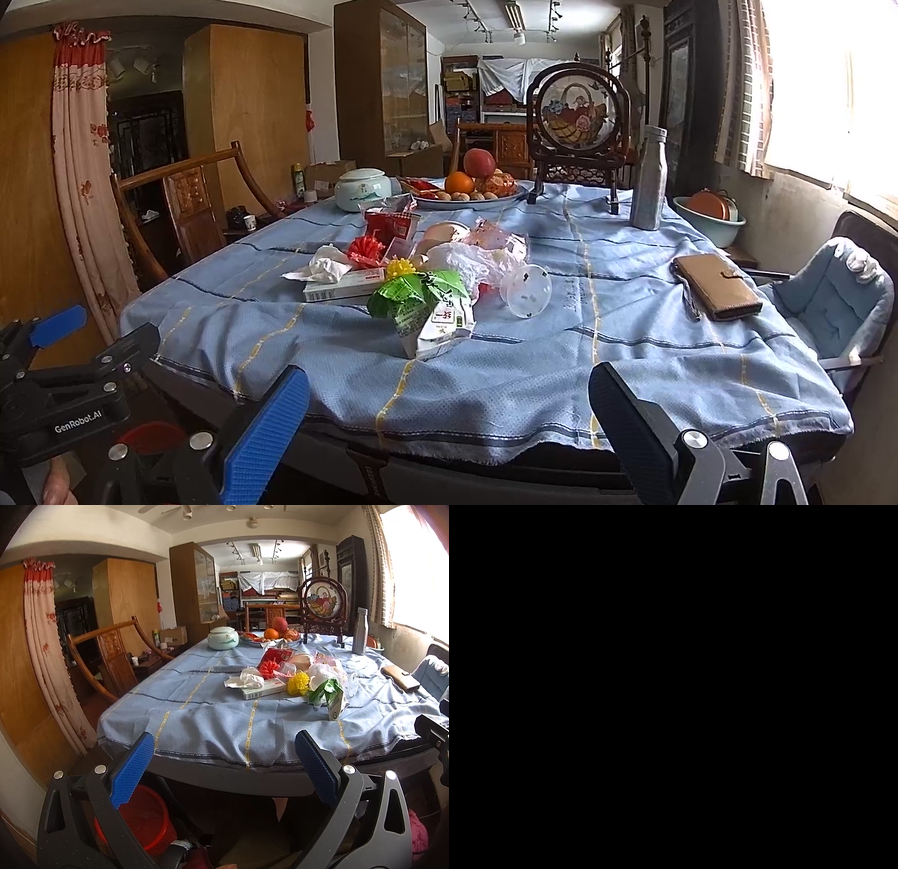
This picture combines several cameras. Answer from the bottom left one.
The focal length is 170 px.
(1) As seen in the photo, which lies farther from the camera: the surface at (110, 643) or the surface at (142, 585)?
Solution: surface at (142, 585)
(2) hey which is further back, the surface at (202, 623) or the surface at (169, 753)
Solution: surface at (202, 623)
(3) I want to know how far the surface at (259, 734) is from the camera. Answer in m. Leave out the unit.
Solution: 0.251
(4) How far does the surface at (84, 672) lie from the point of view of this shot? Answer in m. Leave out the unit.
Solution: 0.576
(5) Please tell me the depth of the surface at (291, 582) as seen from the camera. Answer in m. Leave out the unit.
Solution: 4.345
